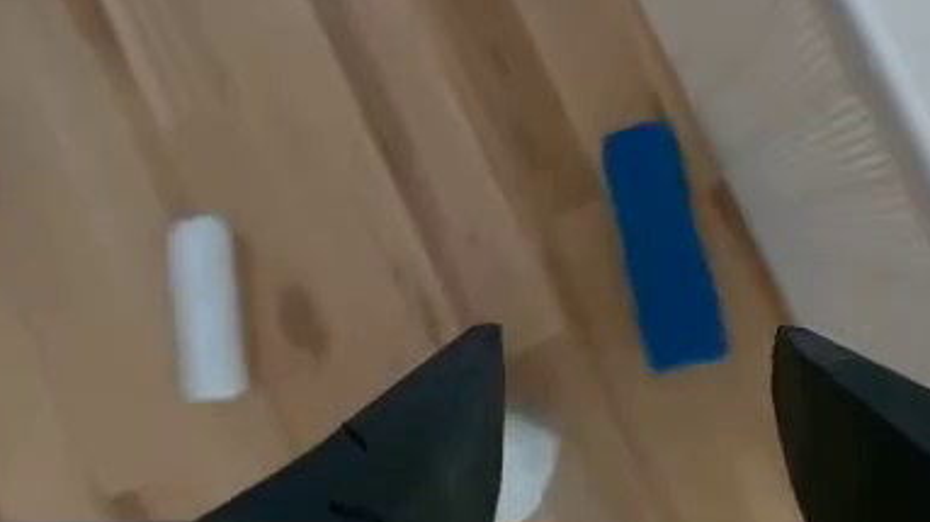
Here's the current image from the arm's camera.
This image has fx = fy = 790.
How far forward until the jaws are level with the blue block at (659, 244)? No need to be exact. 224 mm
Which side of the fingers is the blue block at (659, 244) on, and how far over? No need to be exact. 28 mm to the right
